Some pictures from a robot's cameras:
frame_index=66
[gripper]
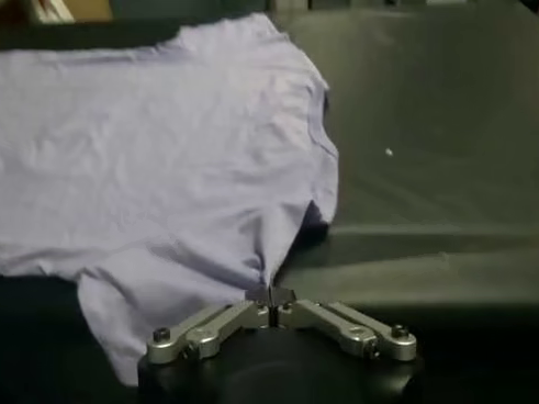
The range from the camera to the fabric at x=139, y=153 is 15.2 inches.
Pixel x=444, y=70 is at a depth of 19.4 inches.
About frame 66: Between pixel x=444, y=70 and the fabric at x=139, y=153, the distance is 16.0 inches.
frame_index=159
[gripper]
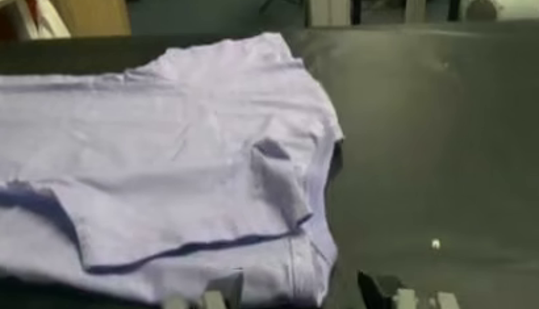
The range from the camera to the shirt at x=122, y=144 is 15.6 inches.
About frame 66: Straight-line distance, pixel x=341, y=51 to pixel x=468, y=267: 14.8 inches.
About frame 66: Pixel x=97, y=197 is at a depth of 13.4 inches.
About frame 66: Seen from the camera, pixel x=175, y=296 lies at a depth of 10.1 inches.
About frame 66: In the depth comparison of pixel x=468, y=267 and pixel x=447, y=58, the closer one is pixel x=468, y=267.
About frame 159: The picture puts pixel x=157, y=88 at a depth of 19.0 inches.
